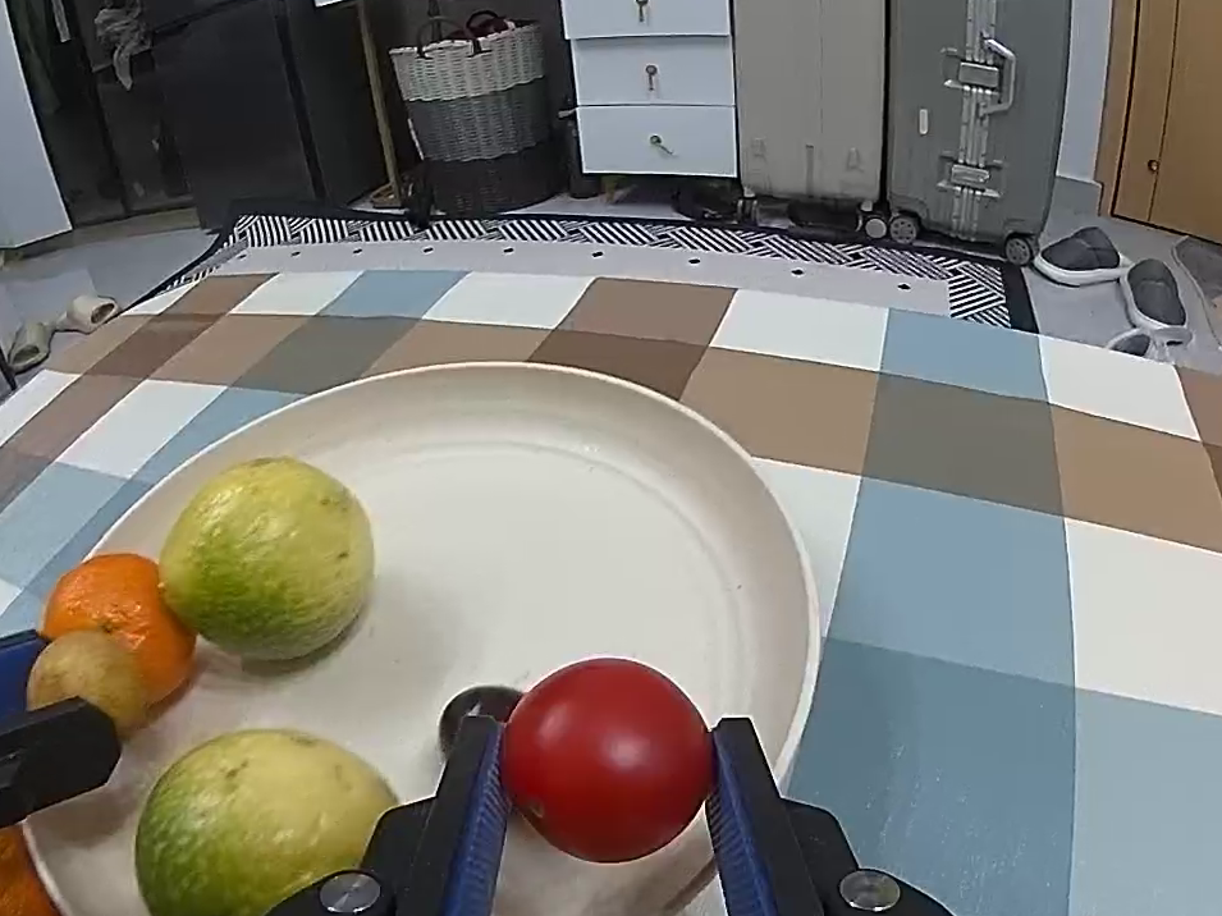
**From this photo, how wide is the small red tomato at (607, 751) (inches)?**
1.2 inches.

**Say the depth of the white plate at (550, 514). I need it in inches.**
8.6 inches.

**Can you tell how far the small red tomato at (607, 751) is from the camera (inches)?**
4.2 inches.

